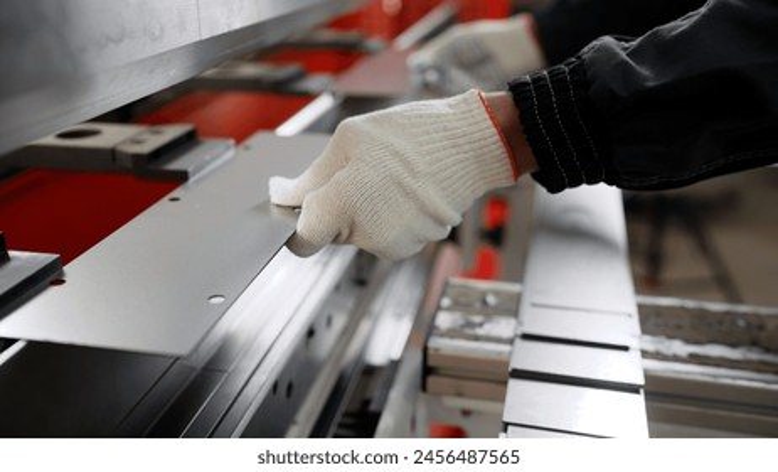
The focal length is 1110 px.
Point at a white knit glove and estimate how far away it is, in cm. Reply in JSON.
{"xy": [398, 177], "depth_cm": 81.0}
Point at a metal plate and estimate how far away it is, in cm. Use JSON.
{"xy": [575, 410], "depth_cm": 79.3}
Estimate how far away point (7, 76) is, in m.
0.628
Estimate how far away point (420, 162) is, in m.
0.817
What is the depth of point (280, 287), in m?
0.956
